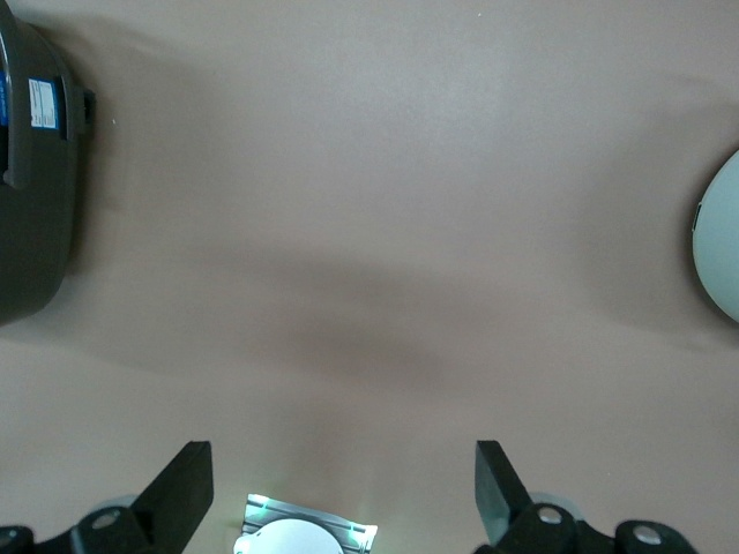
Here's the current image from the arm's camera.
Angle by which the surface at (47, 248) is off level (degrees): 89
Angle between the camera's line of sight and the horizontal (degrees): 76
